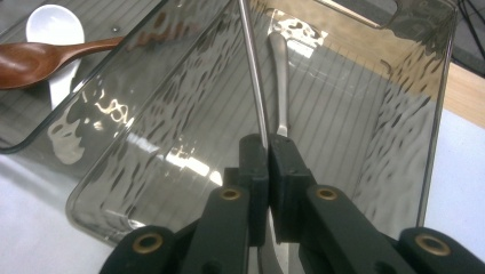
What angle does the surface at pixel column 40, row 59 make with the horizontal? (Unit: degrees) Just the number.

21

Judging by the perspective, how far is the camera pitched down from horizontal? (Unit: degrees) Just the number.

68

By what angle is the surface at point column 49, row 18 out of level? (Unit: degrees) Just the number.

20

